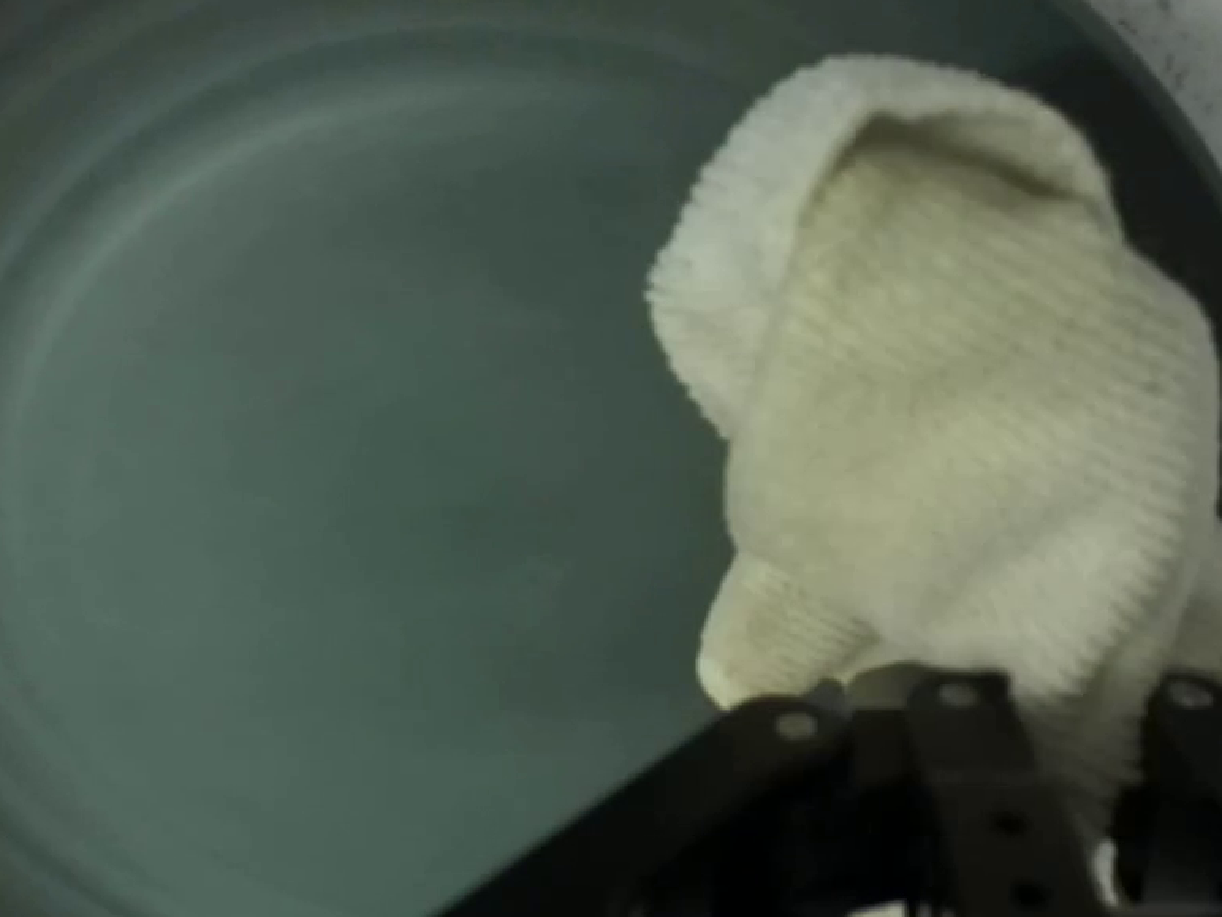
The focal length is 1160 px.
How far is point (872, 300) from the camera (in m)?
0.134
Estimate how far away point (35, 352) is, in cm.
17.9
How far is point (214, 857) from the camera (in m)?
0.236
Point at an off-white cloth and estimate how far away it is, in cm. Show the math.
Pixel: (945, 361)
Edges: (729, 527), (1216, 361)
Apparent size = sqrt((1216 - 729)^2 + (527 - 361)^2) = 515 px
Actual size ≈ 6.4 cm
Distance = focal length * actual size / apparent size = 1160 * 6.4 / 515 = 14.4 cm
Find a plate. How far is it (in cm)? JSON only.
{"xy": [249, 460], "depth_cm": 19.2}
